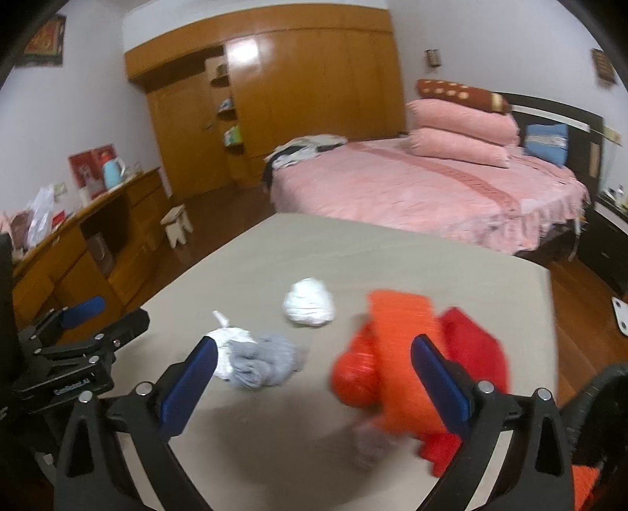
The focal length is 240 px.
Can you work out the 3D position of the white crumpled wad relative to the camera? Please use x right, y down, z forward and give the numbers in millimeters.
[-4, 35, 249]
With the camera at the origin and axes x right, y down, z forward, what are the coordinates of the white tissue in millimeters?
[-87, 72, 212]
